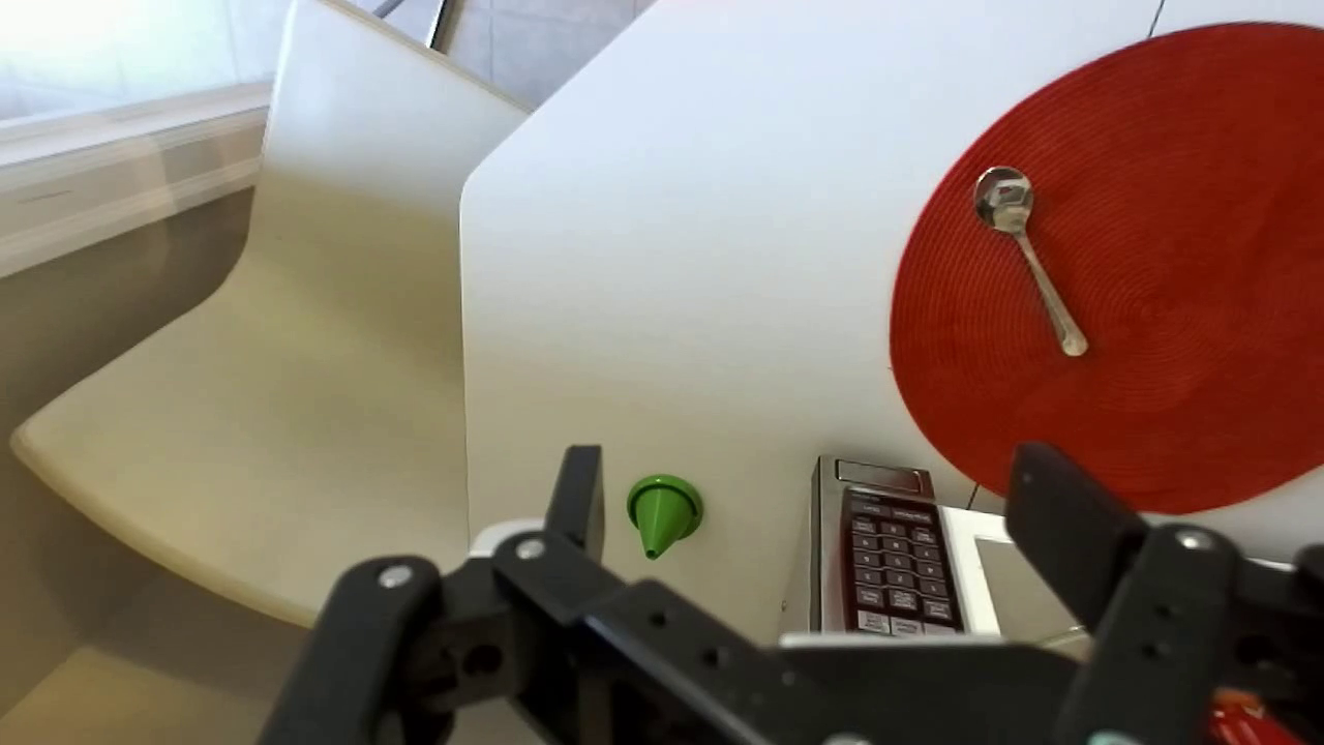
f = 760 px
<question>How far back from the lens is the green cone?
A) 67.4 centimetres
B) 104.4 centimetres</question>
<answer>A</answer>
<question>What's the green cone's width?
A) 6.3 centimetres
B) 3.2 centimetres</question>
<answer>A</answer>
